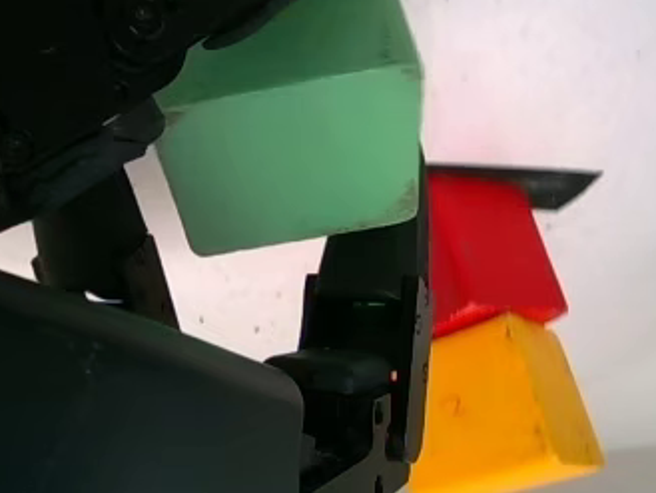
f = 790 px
the red block seen at (485, 254) z distance from camera ... 25.9 centimetres
depth of the yellow block seen at (497, 414) ... 24.6 centimetres
estimated 3D distance, point (519, 204) to the yellow block seen at (497, 414) ... 7.6 centimetres
point (547, 334)/point (581, 296) farther from lens ... Point (581, 296)
estimated 3D distance, point (589, 222) to the red block seen at (485, 254) ... 9.5 centimetres
